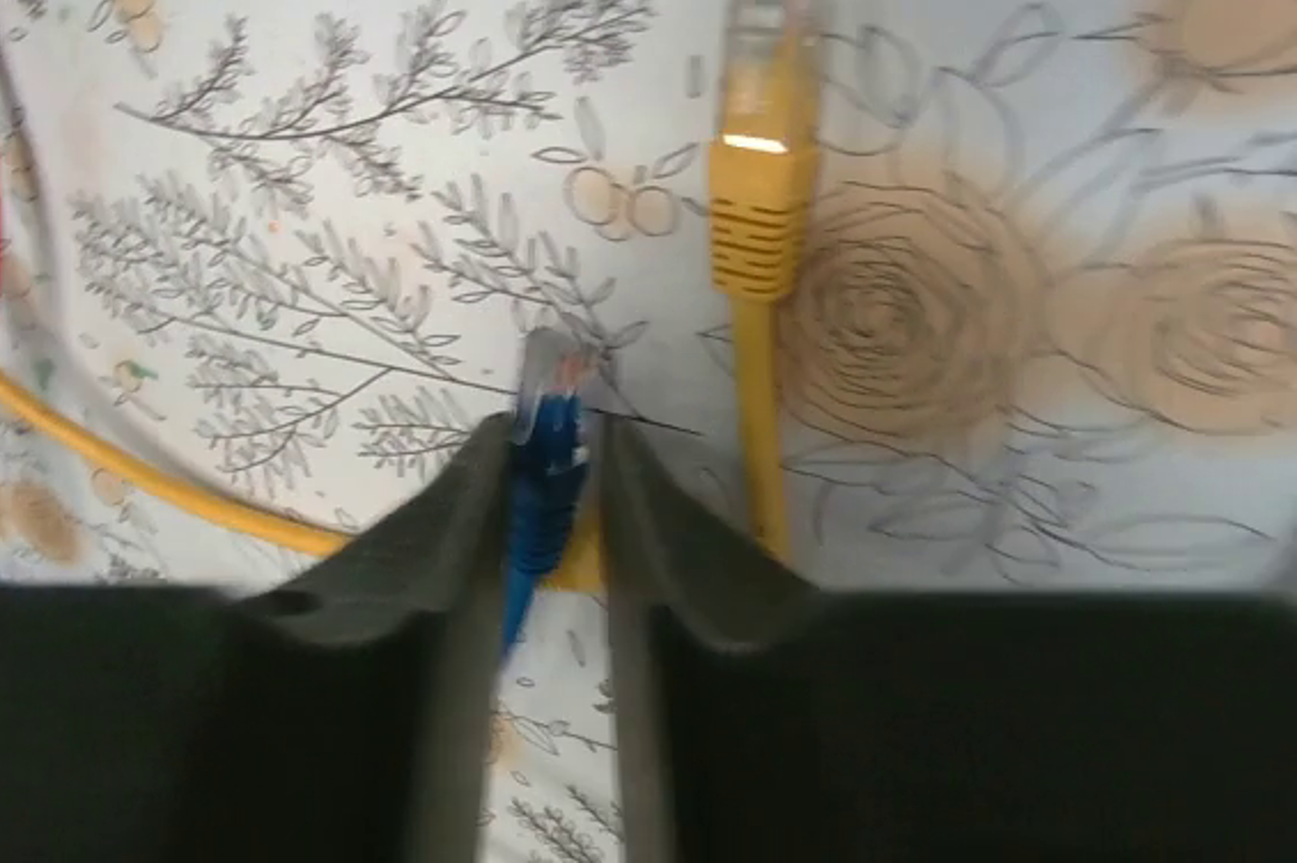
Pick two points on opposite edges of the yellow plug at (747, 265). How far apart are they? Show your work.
True size ≈ 1.2 cm
Edges: (712, 264), (797, 268)
Apparent size = √((797 - 712)² + (268 - 264)²) = 85 px
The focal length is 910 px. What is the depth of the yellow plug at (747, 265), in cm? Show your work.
Distance = focal length × true size / apparent size = 910 × 1.2 / 85 = 12.8 cm
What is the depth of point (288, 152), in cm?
17.2
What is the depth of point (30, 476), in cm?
26.2
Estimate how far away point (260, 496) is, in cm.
21.3
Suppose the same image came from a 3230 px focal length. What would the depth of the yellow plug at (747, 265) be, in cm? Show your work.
Distance = focal length × true size / apparent size = 3230 × 1.2 / 85 = 45.6 cm
